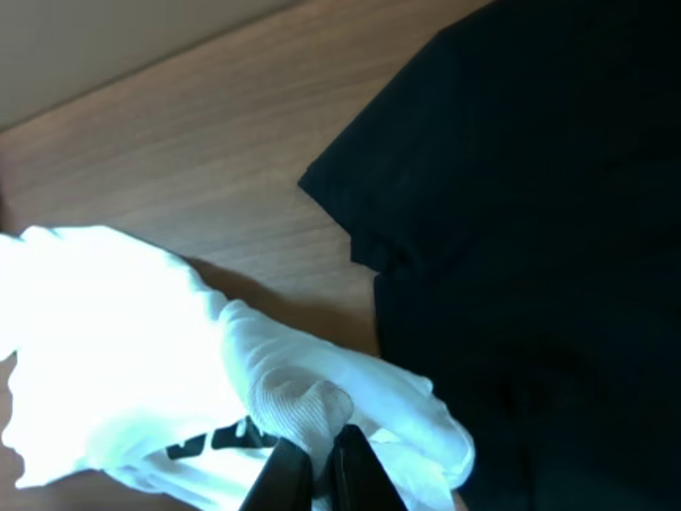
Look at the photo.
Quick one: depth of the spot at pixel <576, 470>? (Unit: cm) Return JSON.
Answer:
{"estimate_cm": 32.4}
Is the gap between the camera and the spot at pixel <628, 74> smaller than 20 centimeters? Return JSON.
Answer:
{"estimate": false}
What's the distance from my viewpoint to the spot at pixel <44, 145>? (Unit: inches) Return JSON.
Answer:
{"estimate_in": 23.8}
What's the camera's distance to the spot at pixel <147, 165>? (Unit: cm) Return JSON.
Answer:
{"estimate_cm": 53.2}
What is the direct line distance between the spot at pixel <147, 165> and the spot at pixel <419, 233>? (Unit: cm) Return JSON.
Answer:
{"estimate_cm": 31.1}
